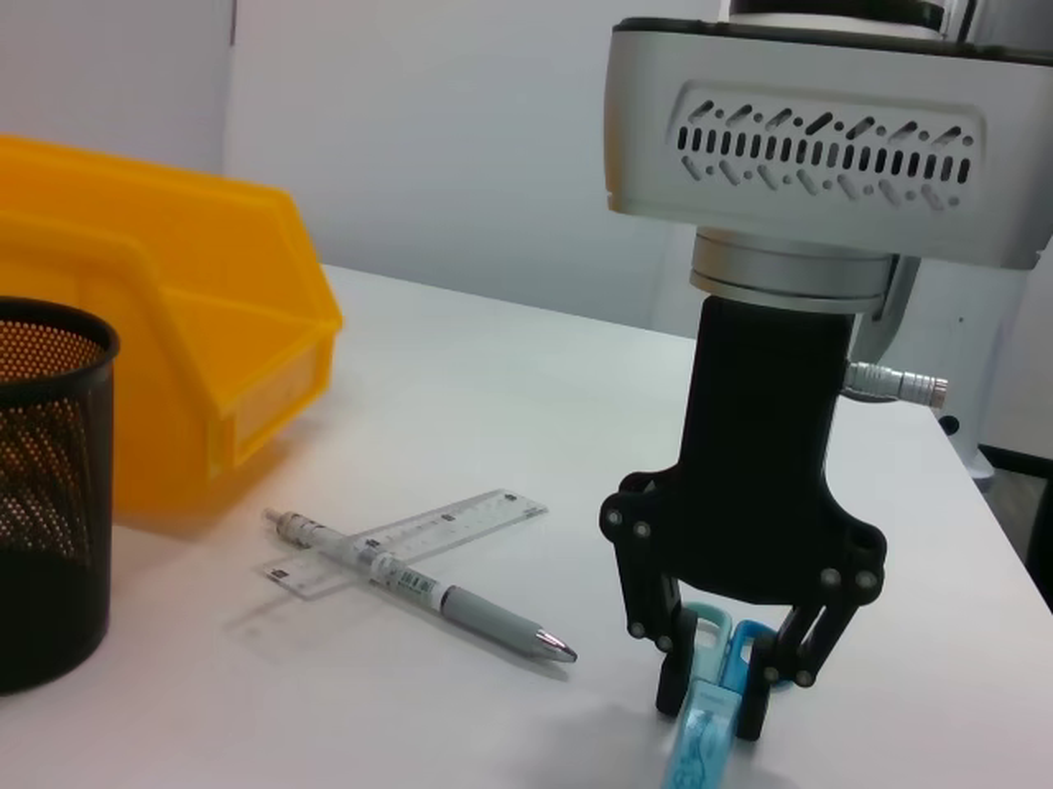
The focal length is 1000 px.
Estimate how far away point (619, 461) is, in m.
0.56
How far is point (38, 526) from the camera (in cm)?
30.1
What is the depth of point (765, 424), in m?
0.27
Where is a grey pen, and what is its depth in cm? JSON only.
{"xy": [420, 585], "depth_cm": 38.9}
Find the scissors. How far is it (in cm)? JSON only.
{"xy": [705, 740], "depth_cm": 33.2}
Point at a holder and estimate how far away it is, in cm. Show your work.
Location: (50, 493)
Edges: (60, 304), (60, 676)
Size in pixels = 676 - 304 = 372 px
True size ≈ 12.2 cm
Depth = focal length * true size / size in pixels = 1000 * 12.2 / 372 = 32.8 cm
